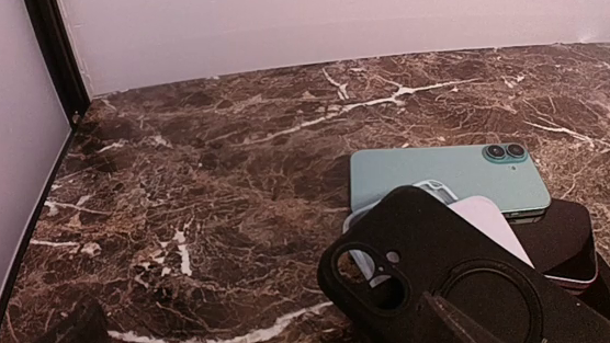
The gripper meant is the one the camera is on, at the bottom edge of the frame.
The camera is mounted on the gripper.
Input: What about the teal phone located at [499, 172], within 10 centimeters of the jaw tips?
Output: No
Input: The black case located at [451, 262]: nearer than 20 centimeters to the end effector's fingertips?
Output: Yes
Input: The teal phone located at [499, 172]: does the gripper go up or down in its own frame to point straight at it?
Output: Down
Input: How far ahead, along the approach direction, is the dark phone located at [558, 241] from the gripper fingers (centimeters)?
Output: 7.4 centimeters
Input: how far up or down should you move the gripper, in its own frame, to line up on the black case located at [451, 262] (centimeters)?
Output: 2.8 centimeters down
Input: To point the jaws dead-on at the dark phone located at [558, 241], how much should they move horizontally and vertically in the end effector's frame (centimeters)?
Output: 19.6 centimeters right, 5.5 centimeters down
